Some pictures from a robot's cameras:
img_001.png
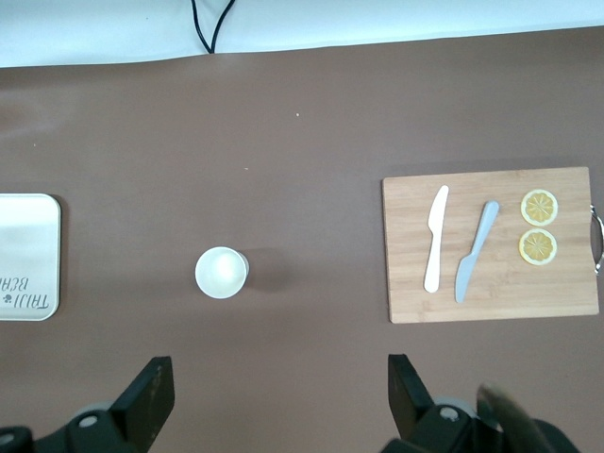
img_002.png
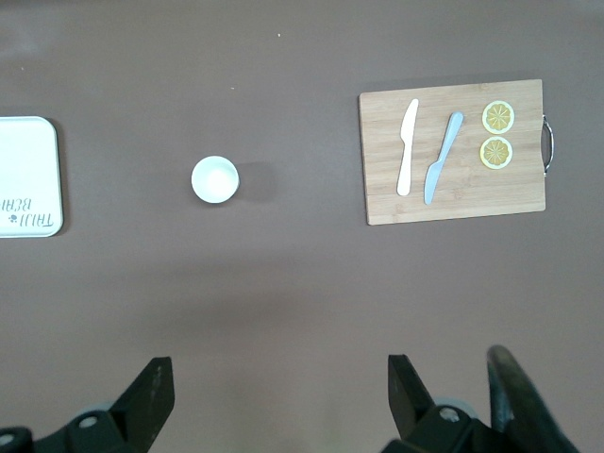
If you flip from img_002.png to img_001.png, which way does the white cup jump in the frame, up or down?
Down.
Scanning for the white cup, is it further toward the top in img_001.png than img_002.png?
No.
